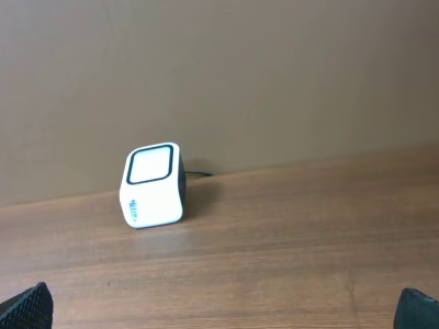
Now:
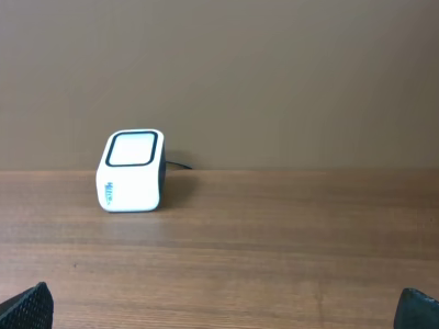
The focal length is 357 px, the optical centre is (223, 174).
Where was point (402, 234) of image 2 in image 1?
[432, 212]
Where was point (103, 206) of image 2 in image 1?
[130, 224]
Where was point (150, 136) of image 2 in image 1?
[167, 149]
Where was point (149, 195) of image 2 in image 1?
[172, 207]
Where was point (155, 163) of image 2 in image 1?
[173, 175]
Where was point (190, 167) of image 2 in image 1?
[210, 173]
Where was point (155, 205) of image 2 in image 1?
[179, 216]
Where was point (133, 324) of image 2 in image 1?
out of view
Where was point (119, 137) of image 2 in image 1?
[136, 155]
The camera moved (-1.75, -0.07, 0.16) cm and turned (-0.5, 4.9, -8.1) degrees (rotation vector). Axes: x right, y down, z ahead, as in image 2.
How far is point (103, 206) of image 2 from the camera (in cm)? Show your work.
In image 1: (130, 224)
Lens distortion: small
With the camera's turn undone = (130, 224) rotated by (0.5, -4.9, 8.1) degrees = (91, 206)
Disparity in x = 91 − 103 = -12 px
Pixels from centre = 91 − 223 = -132 px
Depth = (focal length × move right − pixels from centre × move ahead) / disparity = (357 × (-1.75) − (-132) × 0.16) / (-12) = (-624.75 − (-21.12)) / (-12) = -603.63 / (-12) = 50.3 cm
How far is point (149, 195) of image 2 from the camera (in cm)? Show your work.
In image 1: (172, 207)
Lens distortion: small
With the camera's turn undone = (172, 207) rotated by (0.5, -4.9, 8.1) degrees = (137, 195)
Disparity in x = 137 − 149 = -12 px
Pixels from centre = 137 − 223 = -86 px
Depth = (focal length × move right − pixels from centre × move ahead) / disparity = (357 × (-1.75) − (-86) × 0.16) / (-12) = (-624.75 − (-13.76)) / (-12) = -610.99 / (-12) = 50.9 cm
